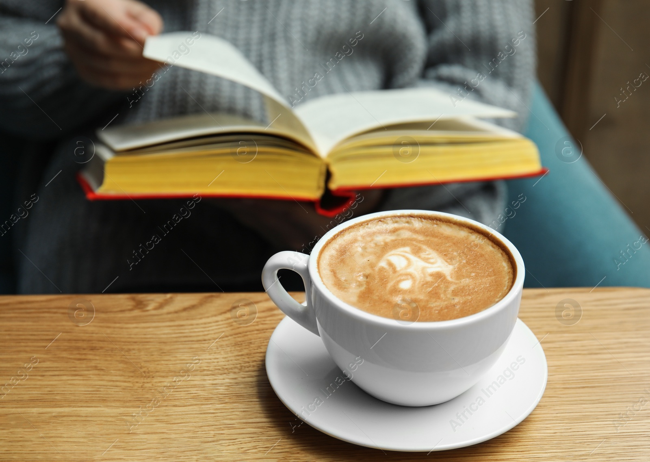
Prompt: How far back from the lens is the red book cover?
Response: 21.3 inches

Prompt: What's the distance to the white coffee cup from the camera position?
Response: 13.6 inches

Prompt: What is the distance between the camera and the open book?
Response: 19.7 inches

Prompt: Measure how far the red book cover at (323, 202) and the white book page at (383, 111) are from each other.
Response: 3.0 inches

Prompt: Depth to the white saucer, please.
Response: 14.4 inches

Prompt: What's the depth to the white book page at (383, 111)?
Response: 21.8 inches

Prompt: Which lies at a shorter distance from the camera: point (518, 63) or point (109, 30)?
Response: point (109, 30)

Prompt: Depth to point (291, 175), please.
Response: 20.4 inches

